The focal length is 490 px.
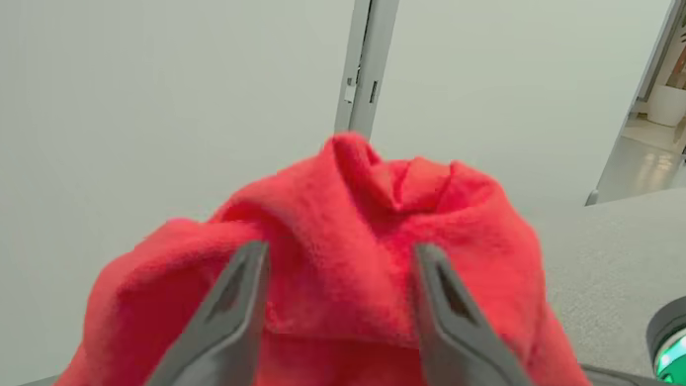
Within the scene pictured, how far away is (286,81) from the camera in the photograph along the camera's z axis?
68.7cm

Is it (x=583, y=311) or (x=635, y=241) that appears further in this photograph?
(x=635, y=241)

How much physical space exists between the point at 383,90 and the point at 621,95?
2.806 ft

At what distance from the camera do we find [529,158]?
1166 millimetres

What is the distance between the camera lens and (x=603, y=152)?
1391 millimetres

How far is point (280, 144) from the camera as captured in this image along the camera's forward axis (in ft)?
2.358

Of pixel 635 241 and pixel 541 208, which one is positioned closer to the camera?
pixel 635 241

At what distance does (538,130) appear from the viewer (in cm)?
113.6

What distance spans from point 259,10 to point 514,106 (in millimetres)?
626

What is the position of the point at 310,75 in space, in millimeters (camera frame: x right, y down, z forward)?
(-45, -168, 710)

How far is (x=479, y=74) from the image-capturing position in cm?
93.6

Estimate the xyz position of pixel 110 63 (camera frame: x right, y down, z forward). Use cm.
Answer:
(-25.6, -14.3, 53.4)

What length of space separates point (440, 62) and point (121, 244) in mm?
592

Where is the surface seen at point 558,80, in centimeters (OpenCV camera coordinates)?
(48.0, -24.8, 110.6)

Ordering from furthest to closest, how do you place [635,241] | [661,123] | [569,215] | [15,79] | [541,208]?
[661,123] > [541,208] > [569,215] > [635,241] > [15,79]

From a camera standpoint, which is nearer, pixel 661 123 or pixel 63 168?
pixel 63 168

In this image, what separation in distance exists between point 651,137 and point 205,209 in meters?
4.662

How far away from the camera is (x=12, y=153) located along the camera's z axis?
0.502 m

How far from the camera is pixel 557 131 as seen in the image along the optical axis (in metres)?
1.192

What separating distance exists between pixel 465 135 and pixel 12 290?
800mm

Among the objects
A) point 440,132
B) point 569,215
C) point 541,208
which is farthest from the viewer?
point 541,208

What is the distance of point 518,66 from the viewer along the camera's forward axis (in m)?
0.999

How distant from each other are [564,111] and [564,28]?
20.9cm
